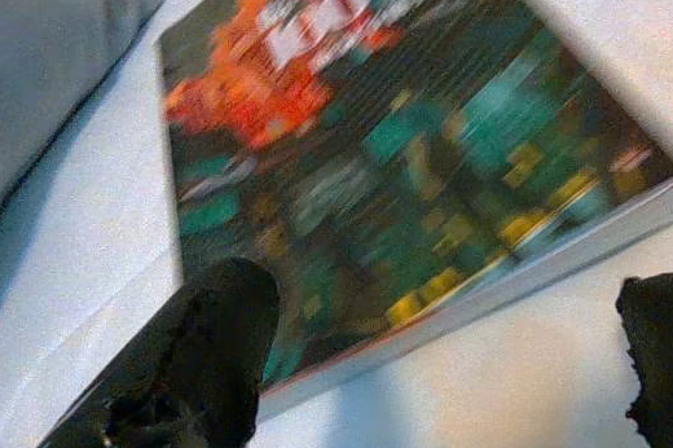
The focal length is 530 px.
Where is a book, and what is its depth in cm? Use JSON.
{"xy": [383, 154], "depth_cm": 16.2}
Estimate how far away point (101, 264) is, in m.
0.21
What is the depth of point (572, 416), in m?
0.12
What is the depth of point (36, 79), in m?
0.24
